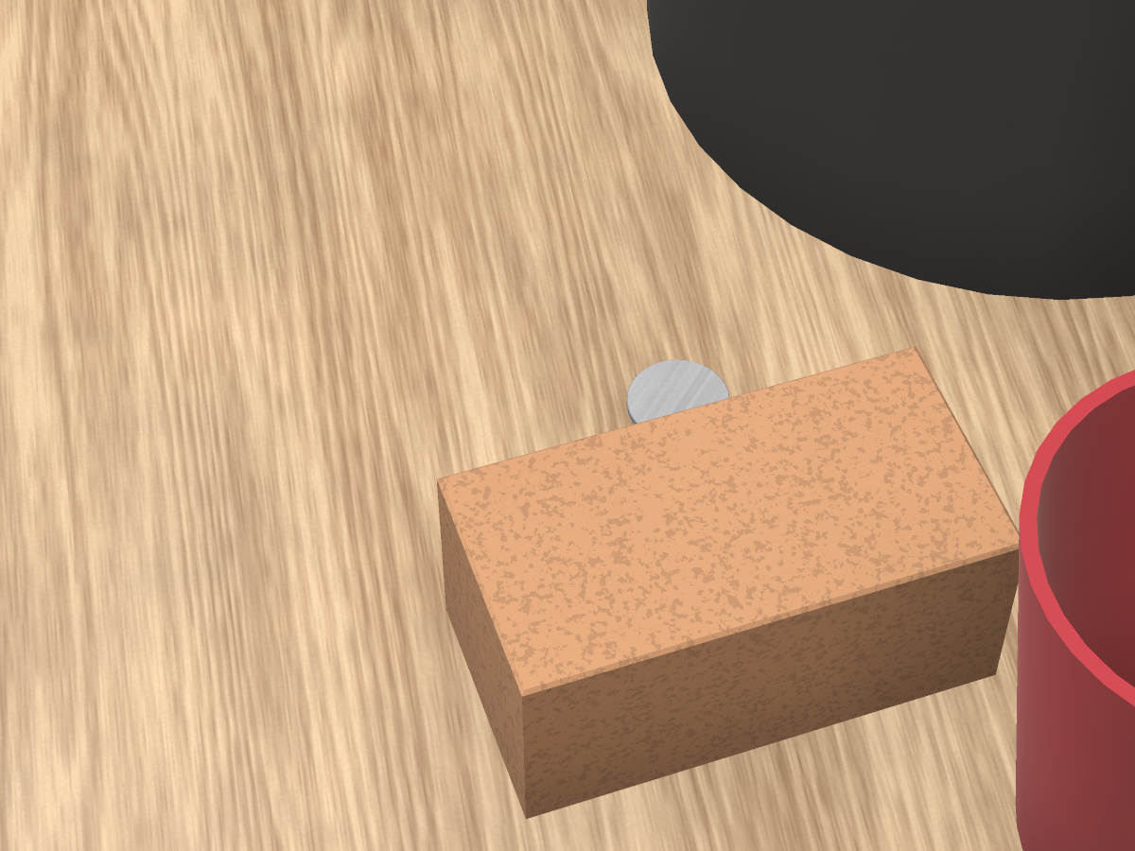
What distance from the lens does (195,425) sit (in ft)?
1.896

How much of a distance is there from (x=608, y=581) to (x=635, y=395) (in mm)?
95

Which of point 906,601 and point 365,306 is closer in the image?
point 906,601

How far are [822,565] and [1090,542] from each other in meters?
0.051

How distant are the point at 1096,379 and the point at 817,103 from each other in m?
0.090

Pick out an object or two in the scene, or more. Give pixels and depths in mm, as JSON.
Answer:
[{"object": "box", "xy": [725, 578], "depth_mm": 493}]

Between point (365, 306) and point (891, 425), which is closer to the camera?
point (891, 425)

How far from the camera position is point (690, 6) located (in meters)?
0.601

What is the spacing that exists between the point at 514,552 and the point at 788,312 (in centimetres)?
12.9

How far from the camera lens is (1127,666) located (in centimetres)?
52.0

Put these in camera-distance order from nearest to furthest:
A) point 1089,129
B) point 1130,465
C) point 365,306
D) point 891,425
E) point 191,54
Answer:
point 1130,465
point 891,425
point 1089,129
point 365,306
point 191,54

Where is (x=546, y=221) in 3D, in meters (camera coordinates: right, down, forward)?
(-0.005, -0.049, 0.616)

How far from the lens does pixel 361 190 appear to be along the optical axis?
62.2cm

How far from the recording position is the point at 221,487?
22.34 inches

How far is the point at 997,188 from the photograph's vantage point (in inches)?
22.52

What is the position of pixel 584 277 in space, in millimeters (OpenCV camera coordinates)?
(4, -35, 605)

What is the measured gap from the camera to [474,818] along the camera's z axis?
0.517m

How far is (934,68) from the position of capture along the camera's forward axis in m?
0.549
